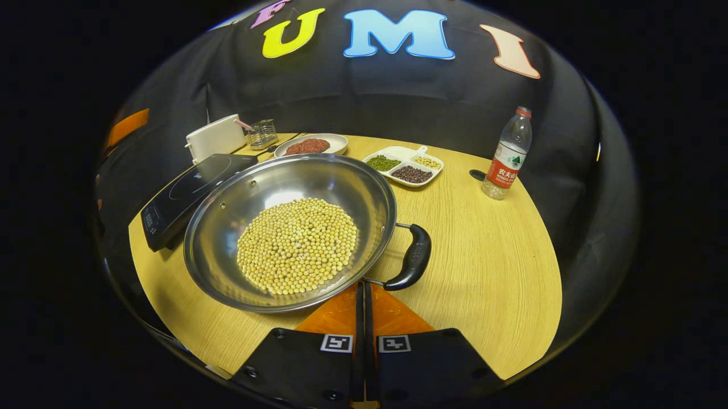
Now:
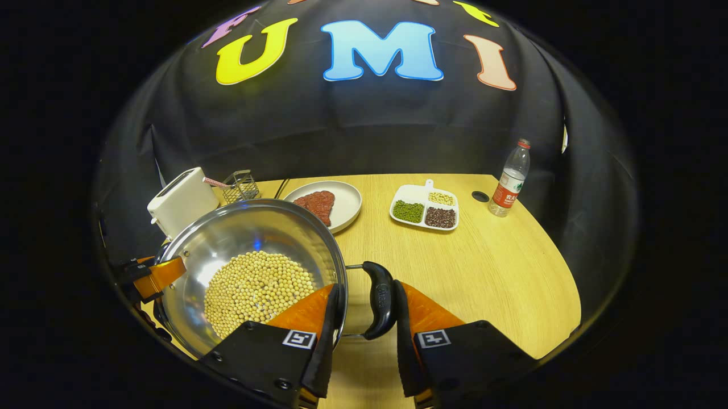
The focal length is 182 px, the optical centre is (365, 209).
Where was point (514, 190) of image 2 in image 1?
[509, 164]
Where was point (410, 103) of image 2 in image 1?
[419, 76]
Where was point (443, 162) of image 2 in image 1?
[451, 138]
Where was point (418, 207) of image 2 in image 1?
[395, 163]
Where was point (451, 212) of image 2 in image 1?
[428, 174]
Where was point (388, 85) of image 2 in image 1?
[400, 62]
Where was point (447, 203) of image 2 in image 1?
[430, 167]
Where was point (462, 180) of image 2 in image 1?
[468, 160]
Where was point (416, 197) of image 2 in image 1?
[400, 156]
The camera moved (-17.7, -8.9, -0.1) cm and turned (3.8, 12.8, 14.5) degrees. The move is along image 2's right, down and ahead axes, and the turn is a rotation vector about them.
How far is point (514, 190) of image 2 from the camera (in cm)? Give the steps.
Match in image 1: (509, 164)
Lens distortion: too large to triangulate
Estimated depth: about 32.6 cm
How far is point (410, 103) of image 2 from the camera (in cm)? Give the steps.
Match in image 1: (419, 76)
Lens distortion: too large to triangulate
Estimated depth: about 44.3 cm
